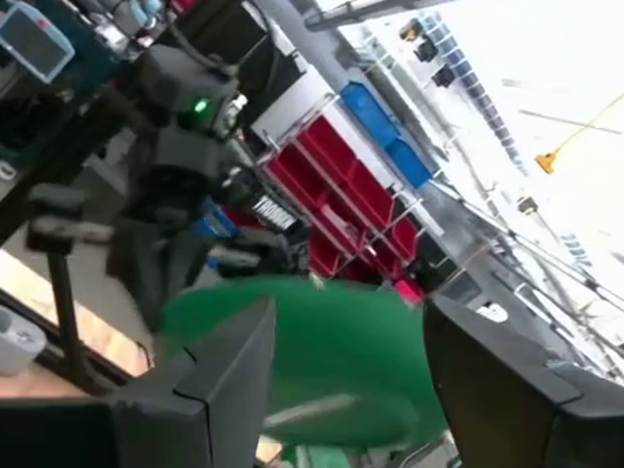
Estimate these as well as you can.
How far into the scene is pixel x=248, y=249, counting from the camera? 1.2 ft.
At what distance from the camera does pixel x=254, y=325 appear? 0.3 ft.
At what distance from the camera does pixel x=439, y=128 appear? 15.7 ft.
